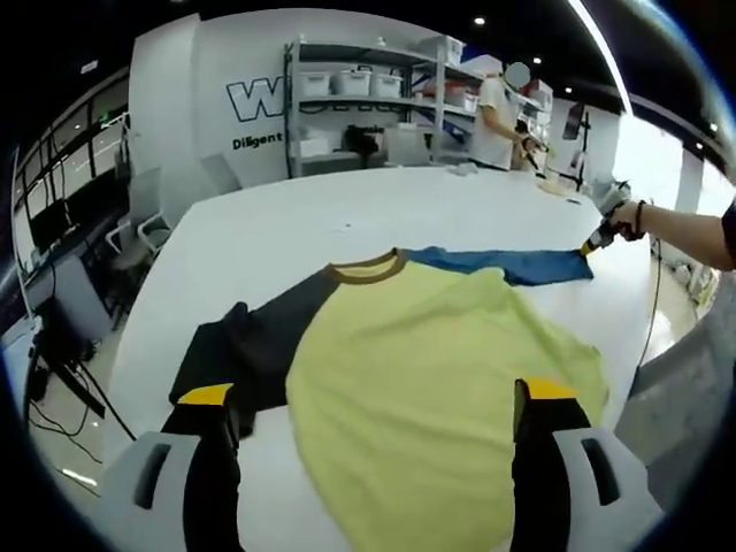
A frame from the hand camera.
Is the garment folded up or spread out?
Spread out
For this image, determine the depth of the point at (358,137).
I'd estimate 211 cm.
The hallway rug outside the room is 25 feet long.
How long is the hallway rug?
25 feet
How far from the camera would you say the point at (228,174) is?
157 cm or so.
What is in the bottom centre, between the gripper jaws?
It is a long-sleeved shirt with a yellow-green body.
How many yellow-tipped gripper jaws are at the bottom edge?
Two
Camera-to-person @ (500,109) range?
Depth: 117 cm.
